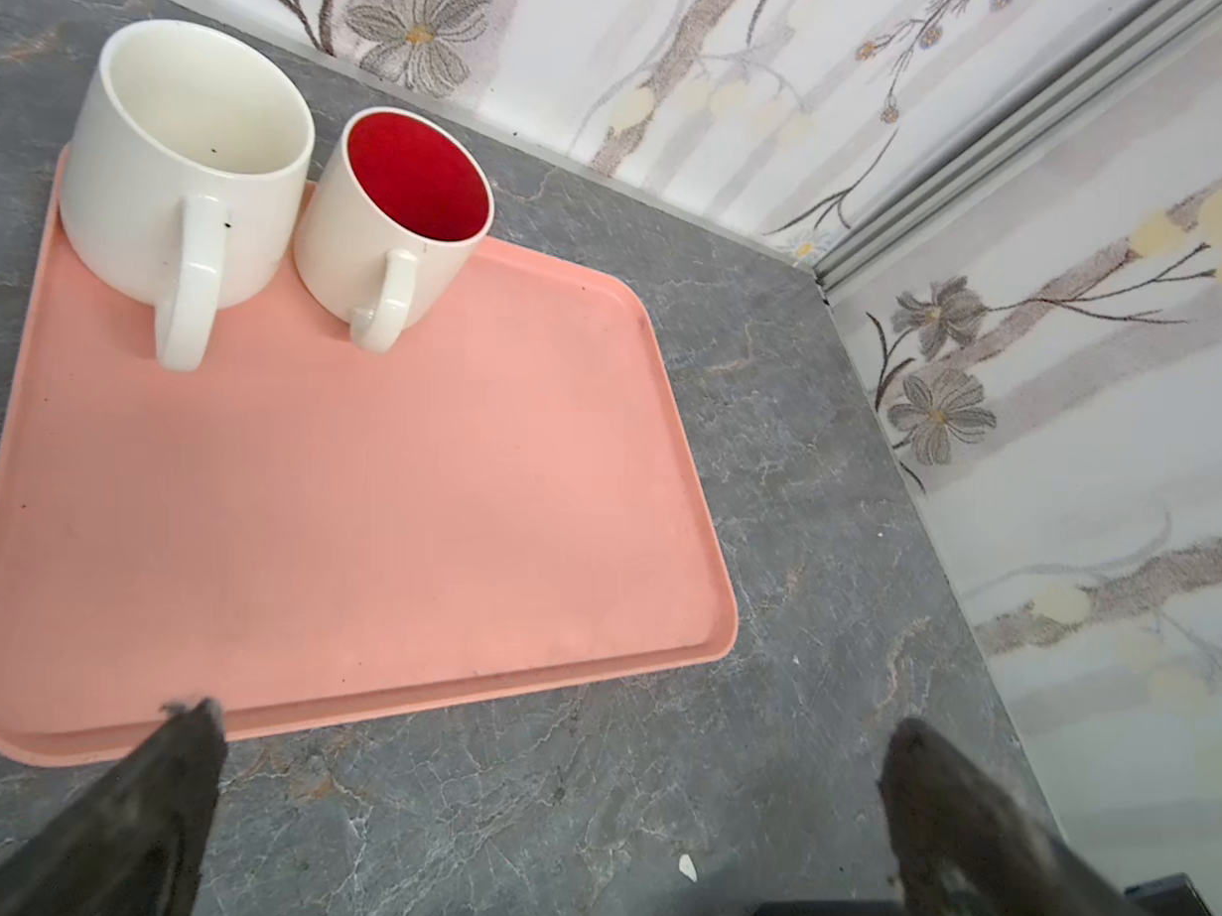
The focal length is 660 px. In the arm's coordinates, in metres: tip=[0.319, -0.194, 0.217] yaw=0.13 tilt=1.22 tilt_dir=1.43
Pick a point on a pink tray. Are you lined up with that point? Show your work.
Pink tray: pixel (313, 531)
Going straight down, the gripper lands at: (189, 857)
Error right in the picture ≈ 0.017 m
Error up in the picture ≈ 0.114 m
Picture right, in the arm's axes = (cos(yaw), sin(yaw)) = (cos(0.13), sin(0.13)) = (0.992, 0.130)
Picture up, in the arm's axes = (-sin(yaw), cos(yaw)) = (-0.130, 0.992)
Move = error right × picture right + error up × picture up = 0.017 × (0.992, 0.130) + 0.114 × (-0.130, 0.992) = (0.002, 0.115) m
New position = tip + move = (0.319, -0.194) + (0.002, 0.115) = (0.321, -0.079) m
Distance to move = √(0.002² + 0.115²) = 0.115 m
Lined up (within 0.02 m)? 0.115 ≥ 0.02, so no
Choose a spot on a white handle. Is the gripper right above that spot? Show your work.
White handle: pixel (187, 312)
Going straight down, the gripper lands at: (189, 857)
Error right in the picture ≈ -0.062 m
Error up in the picture ≈ 0.157 m
Picture right, in the arm's axes = (cos(yaw), sin(yaw)) = (cos(0.13), sin(0.13)) = (0.992, 0.130)
Picture up, in the arm's axes = (-sin(yaw), cos(yaw)) = (-0.130, 0.992)
Move = error right × picture right + error up × picture up = -0.062 × (0.992, 0.130) + 0.157 × (-0.130, 0.992) = (-0.082, 0.148) m
New position = tip + move = (0.319, -0.194) + (-0.082, 0.148) = (0.237, -0.046) m
Distance to move = √((-0.082)² + 0.148²) = 0.169 m
Lined up (within 0.02 m)? 0.169 ≥ 0.02, so no
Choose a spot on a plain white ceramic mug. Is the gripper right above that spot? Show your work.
Plain white ceramic mug: pixel (187, 167)
Going straight down, the gripper lands at: (189, 857)
Error right in the picture ≈ -0.081 m
Error up in the picture ≈ 0.191 m
Picture right, in the arm's axes = (cos(yaw), sin(yaw)) = (cos(0.13), sin(0.13)) = (0.992, 0.130)
Picture up, in the arm's axes = (-sin(yaw), cos(yaw)) = (-0.130, 0.992)
Move = error right × picture right + error up × picture up = -0.081 × (0.992, 0.130) + 0.191 × (-0.130, 0.992) = (-0.105, 0.179) m
New position = tip + move = (0.319, -0.194) + (-0.105, 0.179) = (0.214, -0.015) m
Distance to move = √((-0.105)² + 0.179²) = 0.208 m
Lined up (within 0.02 m)? 0.208 ≥ 0.02, so no
